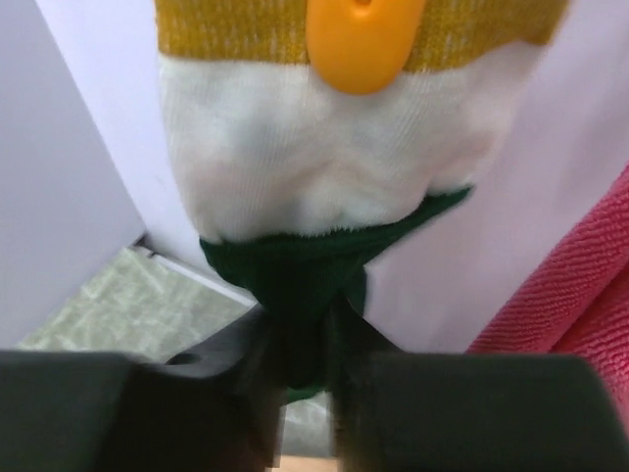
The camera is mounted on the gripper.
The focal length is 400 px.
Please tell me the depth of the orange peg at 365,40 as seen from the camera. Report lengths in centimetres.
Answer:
About 6.5 centimetres.
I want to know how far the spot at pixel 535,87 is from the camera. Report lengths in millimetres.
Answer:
About 182 millimetres.
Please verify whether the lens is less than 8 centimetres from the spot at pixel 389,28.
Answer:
Yes.
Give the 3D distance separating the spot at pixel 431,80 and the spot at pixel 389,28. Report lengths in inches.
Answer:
About 0.6 inches.
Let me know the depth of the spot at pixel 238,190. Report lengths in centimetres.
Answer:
About 8.7 centimetres.
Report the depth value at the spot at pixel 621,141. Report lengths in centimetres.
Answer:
About 17.9 centimetres.
